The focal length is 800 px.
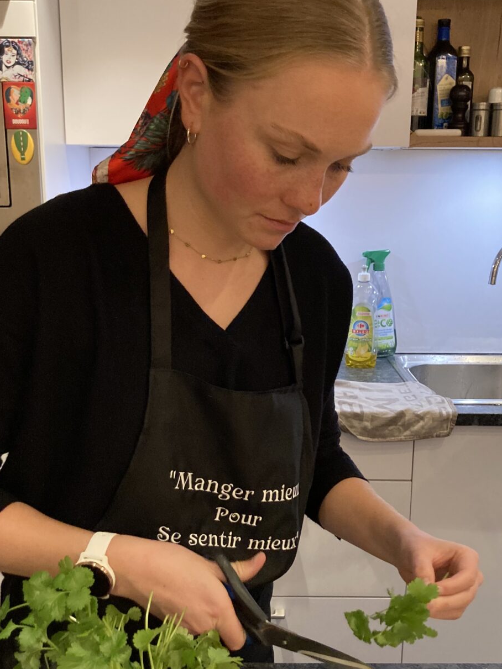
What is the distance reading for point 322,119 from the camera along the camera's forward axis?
0.83 metres

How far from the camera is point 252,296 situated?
1082 mm

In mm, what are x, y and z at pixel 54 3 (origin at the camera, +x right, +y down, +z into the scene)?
(-463, -777, 1910)

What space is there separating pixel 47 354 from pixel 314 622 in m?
1.29

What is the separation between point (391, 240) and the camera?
2416 millimetres

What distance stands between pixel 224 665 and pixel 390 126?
1653 mm

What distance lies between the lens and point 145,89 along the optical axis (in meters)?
1.97

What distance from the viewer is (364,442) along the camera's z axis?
185cm

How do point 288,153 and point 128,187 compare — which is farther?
point 128,187

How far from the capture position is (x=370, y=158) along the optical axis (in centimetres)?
235

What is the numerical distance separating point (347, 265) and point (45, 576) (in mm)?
1995

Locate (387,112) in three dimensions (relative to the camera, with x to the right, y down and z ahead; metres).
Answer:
(0.34, -0.56, 2.04)

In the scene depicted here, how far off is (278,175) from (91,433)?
385mm

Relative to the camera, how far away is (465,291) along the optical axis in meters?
2.45

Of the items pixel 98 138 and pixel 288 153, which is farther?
pixel 98 138

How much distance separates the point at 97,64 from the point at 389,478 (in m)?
1.22

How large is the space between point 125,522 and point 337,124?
0.53 meters

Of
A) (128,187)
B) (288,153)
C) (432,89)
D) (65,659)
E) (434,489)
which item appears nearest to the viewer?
(65,659)

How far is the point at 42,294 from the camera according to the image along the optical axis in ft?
3.06

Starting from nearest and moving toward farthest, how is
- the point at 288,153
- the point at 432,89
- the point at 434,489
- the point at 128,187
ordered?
the point at 288,153, the point at 128,187, the point at 434,489, the point at 432,89

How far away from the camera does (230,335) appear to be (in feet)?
3.42

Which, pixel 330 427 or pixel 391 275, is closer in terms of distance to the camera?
pixel 330 427

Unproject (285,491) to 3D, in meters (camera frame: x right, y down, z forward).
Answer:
(0.04, 0.21, 1.03)
